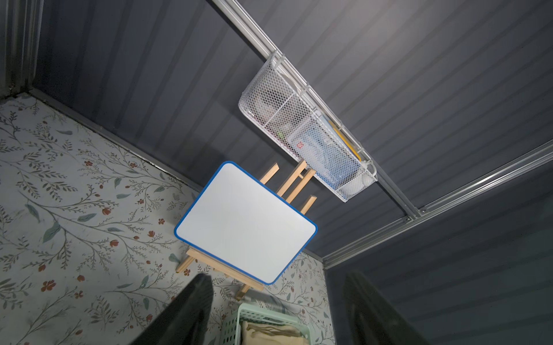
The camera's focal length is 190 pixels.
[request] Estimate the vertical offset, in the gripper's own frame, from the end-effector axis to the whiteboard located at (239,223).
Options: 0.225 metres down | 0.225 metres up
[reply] 0.225 metres down
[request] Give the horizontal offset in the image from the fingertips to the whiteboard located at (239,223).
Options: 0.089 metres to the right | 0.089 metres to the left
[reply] 0.089 metres to the left
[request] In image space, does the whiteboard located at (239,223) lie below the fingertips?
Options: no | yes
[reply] no
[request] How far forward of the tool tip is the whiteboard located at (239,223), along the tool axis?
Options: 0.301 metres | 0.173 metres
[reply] 0.301 metres
